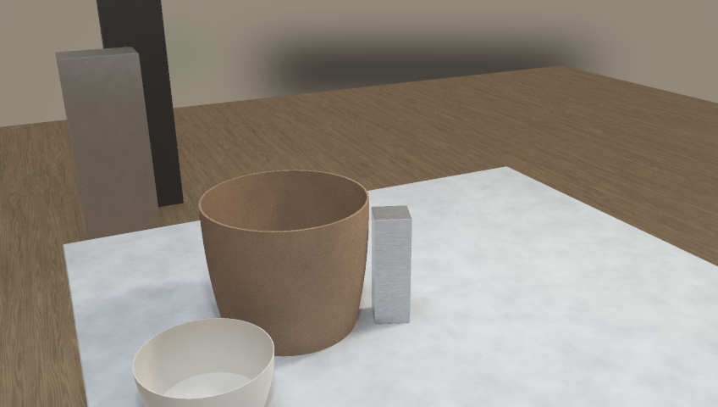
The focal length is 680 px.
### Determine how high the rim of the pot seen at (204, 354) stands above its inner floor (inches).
3

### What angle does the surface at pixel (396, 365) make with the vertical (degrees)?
90

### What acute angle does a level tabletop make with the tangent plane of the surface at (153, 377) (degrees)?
75

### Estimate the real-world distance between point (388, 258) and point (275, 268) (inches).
8

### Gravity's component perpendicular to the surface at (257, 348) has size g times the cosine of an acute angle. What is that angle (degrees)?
79

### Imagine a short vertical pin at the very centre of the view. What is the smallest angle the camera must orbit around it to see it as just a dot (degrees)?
68

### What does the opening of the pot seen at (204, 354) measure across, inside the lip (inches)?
7

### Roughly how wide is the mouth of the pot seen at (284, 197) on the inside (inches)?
10

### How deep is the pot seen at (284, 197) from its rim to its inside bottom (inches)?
8

